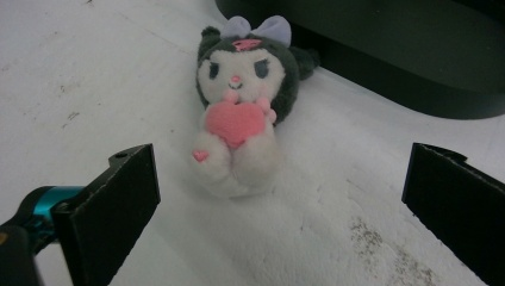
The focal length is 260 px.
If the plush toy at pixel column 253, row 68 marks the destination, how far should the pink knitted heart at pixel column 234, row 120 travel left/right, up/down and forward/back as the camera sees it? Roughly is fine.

1 cm to the right, 3 cm up, 2 cm forward

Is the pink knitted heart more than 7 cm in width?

no

